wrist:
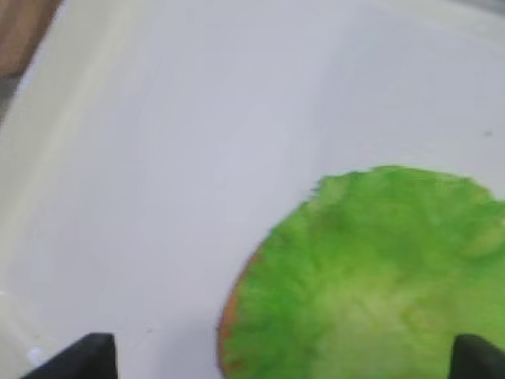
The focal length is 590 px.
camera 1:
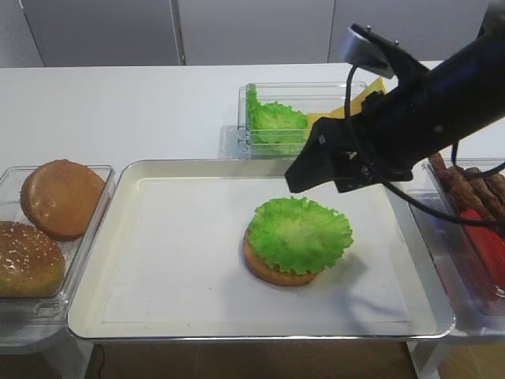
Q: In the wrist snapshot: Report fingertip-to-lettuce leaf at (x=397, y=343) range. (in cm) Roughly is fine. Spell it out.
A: Eight centimetres
